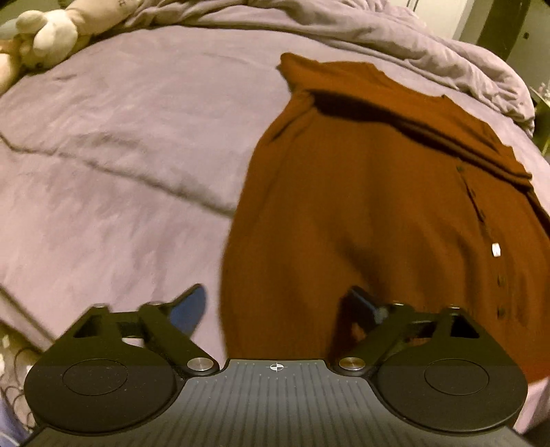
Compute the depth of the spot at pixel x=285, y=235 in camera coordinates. About 17.3cm.
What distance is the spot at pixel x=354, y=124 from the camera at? About 24.8cm.
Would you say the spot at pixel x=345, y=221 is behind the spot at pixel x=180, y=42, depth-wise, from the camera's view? No.
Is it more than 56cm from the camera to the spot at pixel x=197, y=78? No.
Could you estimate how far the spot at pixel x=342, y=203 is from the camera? About 19.0cm.
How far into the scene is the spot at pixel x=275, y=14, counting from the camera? About 49.4cm.
